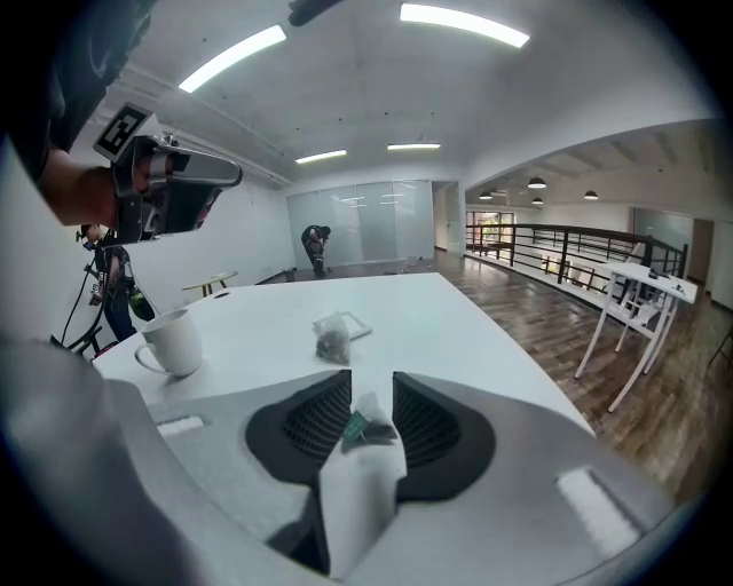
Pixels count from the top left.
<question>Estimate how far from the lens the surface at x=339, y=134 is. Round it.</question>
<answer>3.1 metres.</answer>
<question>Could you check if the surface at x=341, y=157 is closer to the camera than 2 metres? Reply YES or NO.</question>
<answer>NO.</answer>
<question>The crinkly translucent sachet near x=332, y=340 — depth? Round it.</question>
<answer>0.2 metres.</answer>
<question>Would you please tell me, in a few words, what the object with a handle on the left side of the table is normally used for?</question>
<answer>Drinking hot beverages</answer>
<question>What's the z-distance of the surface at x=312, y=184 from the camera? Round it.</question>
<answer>4.1 metres.</answer>
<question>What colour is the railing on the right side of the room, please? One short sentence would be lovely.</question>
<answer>The railing is dark brown or black.</answer>
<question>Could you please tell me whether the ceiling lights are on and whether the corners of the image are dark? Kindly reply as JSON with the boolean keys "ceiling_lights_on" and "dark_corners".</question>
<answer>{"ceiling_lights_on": true, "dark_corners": true}</answer>
